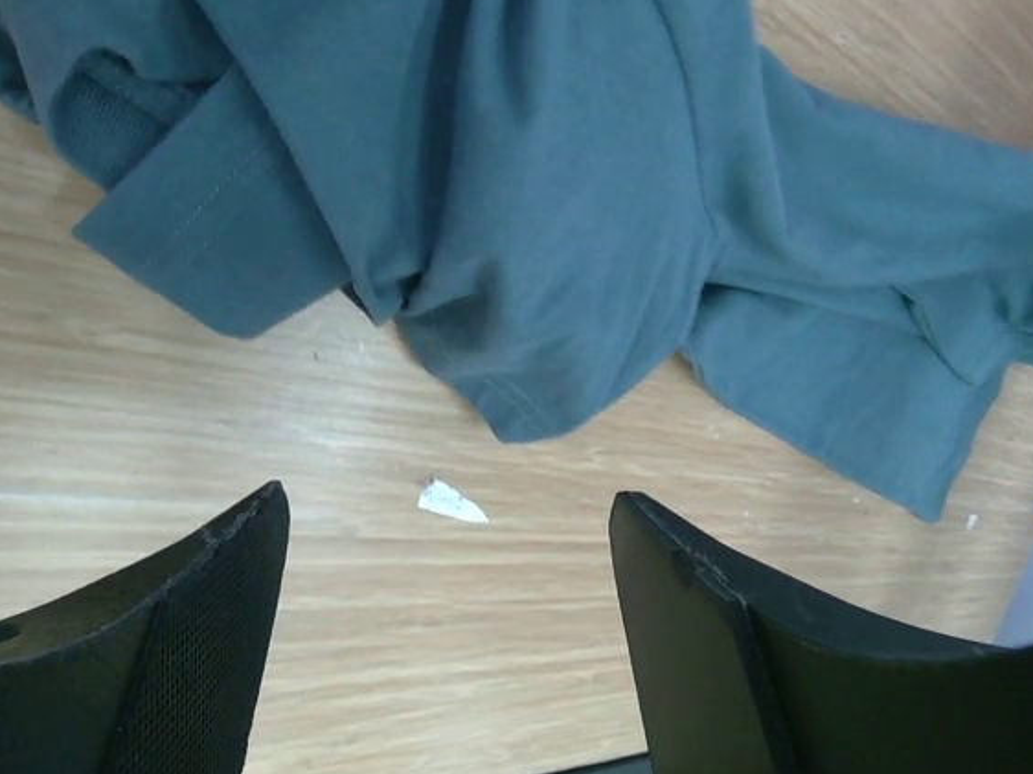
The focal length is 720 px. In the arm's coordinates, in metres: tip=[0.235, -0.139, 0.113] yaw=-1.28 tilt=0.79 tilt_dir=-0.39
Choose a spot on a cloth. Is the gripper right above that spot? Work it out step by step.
Cloth: at (561, 171)
Spot straight below the gripper: (288, 395)
Gap right in the image: about 0.049 m
Gap up in the image: about 0.067 m
Image right, in the arm's axes = (cos(yaw), sin(yaw)) = (cos(-1.28), sin(-1.28)) = (0.287, -0.958)
Image up, in the arm's axes = (-sin(yaw), cos(yaw)) = (0.958, 0.287)
Move = gap right * image right + gap up * image up = 0.049 * (0.287, -0.958) + 0.067 * (0.958, 0.287) = (0.078, -0.028) m
Goal = tip + move = (0.235, -0.139) + (0.078, -0.028) = (0.313, -0.167) m
Distance to move = sqrt(0.078^2 + (-0.028)^2) = 0.083 m
Lined up (within 0.02 m)? 0.083 >= 0.02, so no
